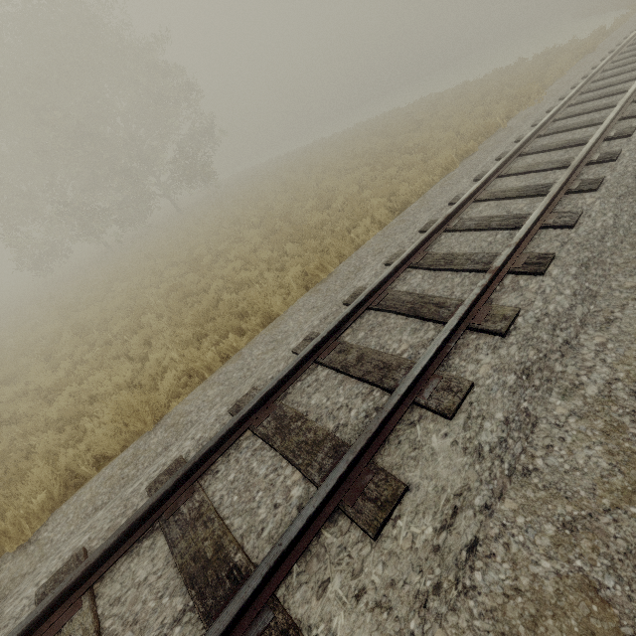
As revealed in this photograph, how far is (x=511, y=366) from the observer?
321 centimetres

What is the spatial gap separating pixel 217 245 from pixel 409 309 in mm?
10880

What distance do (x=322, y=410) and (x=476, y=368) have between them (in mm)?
1732

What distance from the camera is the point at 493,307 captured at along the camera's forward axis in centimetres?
386

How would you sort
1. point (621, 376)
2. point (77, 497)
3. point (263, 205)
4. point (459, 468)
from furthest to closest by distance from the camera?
point (263, 205), point (77, 497), point (621, 376), point (459, 468)

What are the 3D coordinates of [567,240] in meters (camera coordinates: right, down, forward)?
(3.46, -1.07, 4.40)

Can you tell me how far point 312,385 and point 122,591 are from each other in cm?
264

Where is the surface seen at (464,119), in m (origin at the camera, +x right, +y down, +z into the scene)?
(6.46, -8.74, 14.02)

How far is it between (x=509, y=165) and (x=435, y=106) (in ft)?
61.2

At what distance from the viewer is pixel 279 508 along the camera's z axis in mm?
2943

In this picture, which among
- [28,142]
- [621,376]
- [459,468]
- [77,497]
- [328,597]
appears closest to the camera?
[328,597]

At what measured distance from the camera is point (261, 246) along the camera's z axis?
11.7 metres

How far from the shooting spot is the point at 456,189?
7582 millimetres

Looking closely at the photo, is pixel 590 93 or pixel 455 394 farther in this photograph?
pixel 590 93

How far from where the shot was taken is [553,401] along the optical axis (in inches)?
114

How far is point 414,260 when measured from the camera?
17.9 ft

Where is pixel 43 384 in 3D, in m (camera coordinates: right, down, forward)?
(-7.00, 1.68, 8.10)

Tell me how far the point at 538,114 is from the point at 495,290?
9.47 meters

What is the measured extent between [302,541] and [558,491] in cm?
199

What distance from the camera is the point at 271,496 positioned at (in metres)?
3.07

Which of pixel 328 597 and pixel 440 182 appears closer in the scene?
pixel 328 597

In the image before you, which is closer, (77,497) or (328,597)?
(328,597)

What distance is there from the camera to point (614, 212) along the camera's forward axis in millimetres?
4609
